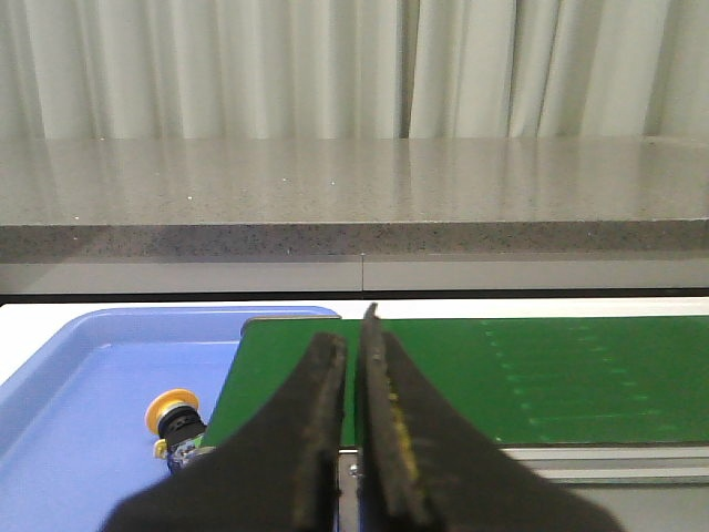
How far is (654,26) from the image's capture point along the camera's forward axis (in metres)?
1.10

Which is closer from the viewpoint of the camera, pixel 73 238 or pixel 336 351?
pixel 336 351

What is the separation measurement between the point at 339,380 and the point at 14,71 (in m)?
1.27

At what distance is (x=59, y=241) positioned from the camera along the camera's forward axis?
61.5 centimetres

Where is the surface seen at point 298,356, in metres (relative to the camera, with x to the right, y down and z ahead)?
(-0.041, 0.083, 0.394)

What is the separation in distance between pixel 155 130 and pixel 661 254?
99.0cm

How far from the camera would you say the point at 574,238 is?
61.4 centimetres

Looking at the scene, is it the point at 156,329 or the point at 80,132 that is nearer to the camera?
the point at 156,329

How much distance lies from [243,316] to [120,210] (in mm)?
240

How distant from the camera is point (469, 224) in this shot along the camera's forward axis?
609 millimetres

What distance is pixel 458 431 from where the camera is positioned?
7.5 cm

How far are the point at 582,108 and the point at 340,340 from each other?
1250 mm

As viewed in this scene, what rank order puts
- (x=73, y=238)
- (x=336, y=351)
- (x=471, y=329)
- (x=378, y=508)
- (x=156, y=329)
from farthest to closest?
(x=73, y=238), (x=156, y=329), (x=471, y=329), (x=336, y=351), (x=378, y=508)

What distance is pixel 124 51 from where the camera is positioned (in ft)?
3.64

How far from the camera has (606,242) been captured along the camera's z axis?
2.018 ft

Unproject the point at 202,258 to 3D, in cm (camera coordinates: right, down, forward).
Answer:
(-17.6, 2.0, 62.5)

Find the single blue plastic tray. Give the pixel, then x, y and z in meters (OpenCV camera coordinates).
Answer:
[79, 443], at (-0.204, 0.149, 0.404)

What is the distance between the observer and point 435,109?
1188mm
